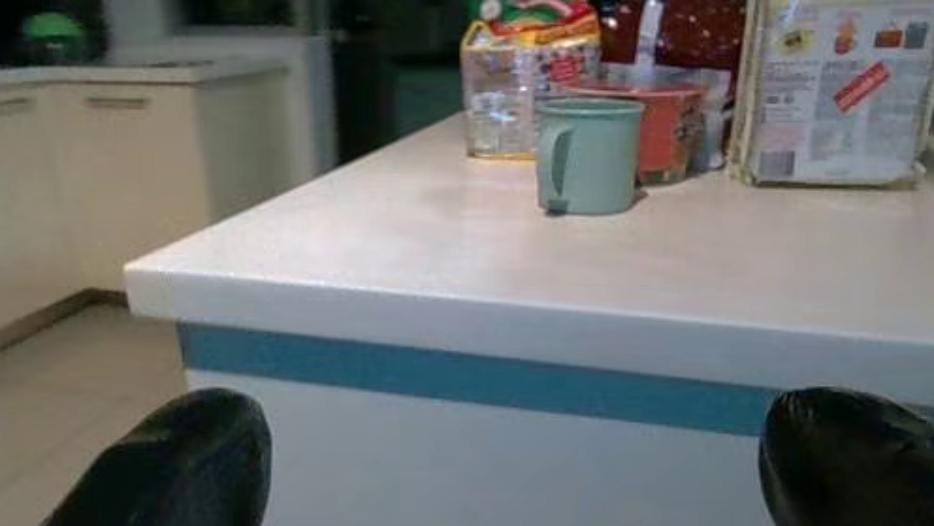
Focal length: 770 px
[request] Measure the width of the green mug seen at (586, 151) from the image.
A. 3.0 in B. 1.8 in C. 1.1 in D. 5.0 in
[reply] A
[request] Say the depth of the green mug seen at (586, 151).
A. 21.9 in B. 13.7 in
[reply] A
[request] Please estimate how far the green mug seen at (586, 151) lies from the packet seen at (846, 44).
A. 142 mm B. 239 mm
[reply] B
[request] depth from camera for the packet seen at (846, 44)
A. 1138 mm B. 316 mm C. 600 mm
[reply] C
